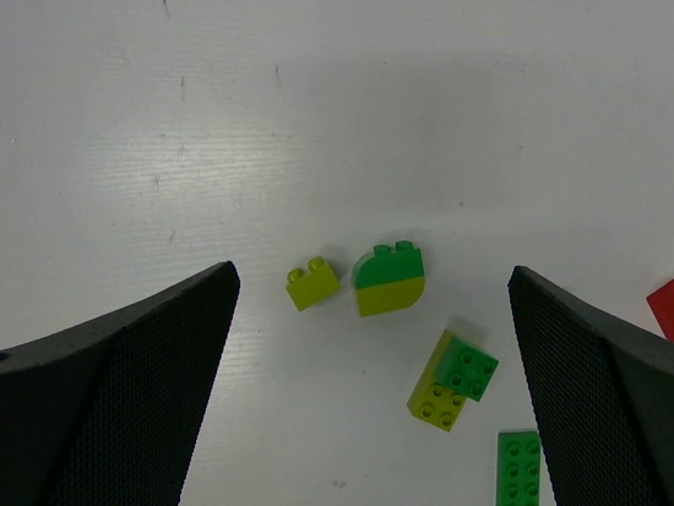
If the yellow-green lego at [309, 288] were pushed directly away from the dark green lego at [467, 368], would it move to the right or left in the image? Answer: Left
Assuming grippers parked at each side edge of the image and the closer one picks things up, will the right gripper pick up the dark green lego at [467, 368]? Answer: Yes
